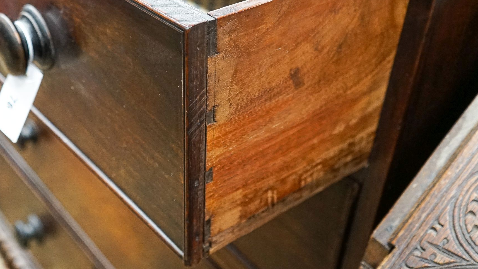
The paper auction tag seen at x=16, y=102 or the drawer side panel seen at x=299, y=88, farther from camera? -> The paper auction tag
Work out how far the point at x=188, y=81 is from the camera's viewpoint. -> Approximately 697 millimeters
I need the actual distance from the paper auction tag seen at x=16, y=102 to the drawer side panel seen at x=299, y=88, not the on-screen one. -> Approximately 309 millimeters
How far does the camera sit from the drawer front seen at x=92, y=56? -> Approximately 809 millimeters
